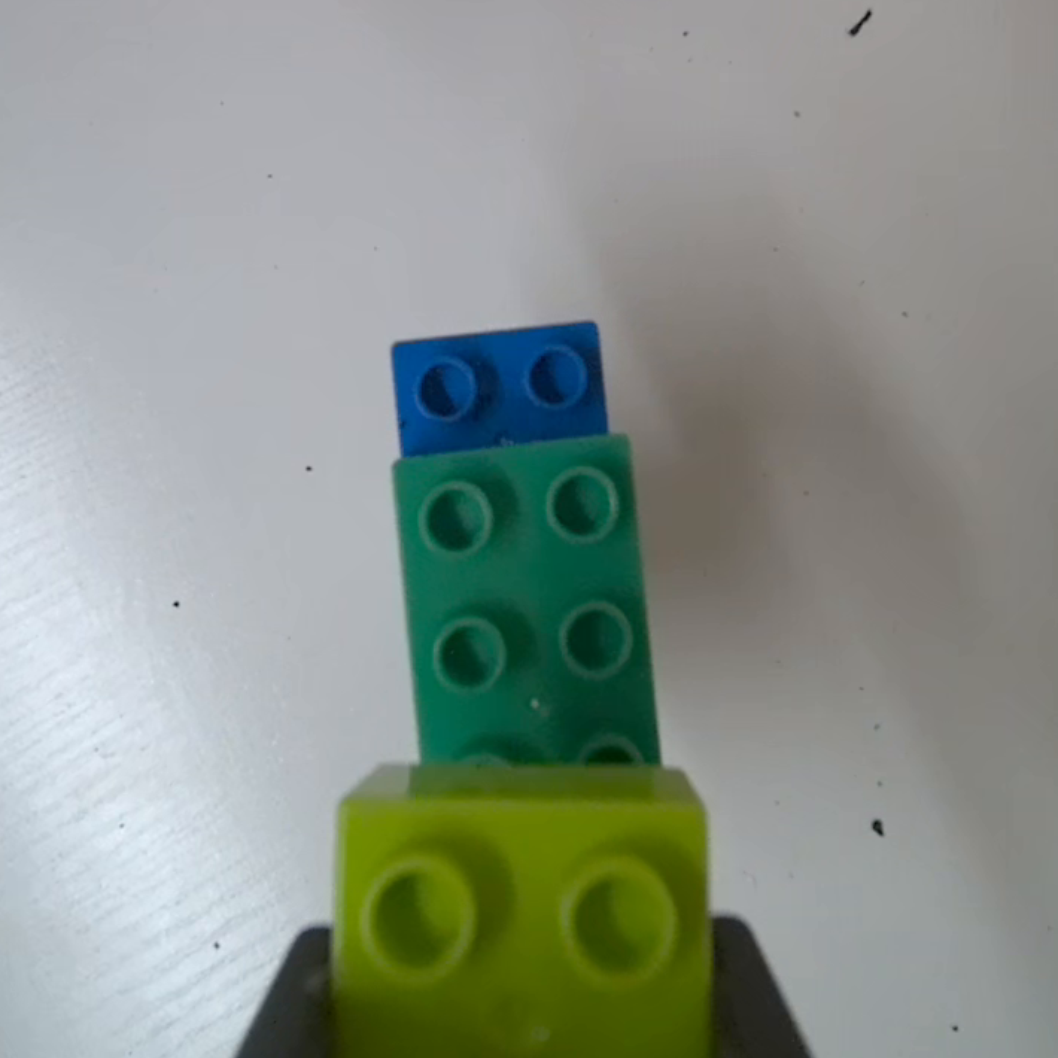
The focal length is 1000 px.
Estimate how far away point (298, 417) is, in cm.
24.8
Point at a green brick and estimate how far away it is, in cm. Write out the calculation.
Position in the image: (526, 607)
Edges: (408, 621), (643, 598)
Size in the image = sqrt((643 - 408)**2 + (621 - 598)**2) = 236 px
Physical size ~ 2.8 cm
Depth = focal length * physical size / size in the image = 1000 * 2.8 / 236 = 11.9 cm
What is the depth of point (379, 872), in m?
0.083
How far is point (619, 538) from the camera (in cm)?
11.7
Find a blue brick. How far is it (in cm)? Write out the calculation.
Position in the image: (486, 389)
Edges: (396, 400), (601, 377)
Size in the image = sqrt((601 - 396)**2 + (400 - 377)**2) = 206 px
Physical size ~ 2.7 cm
Depth = focal length * physical size / size in the image = 1000 * 2.7 / 206 = 13.1 cm
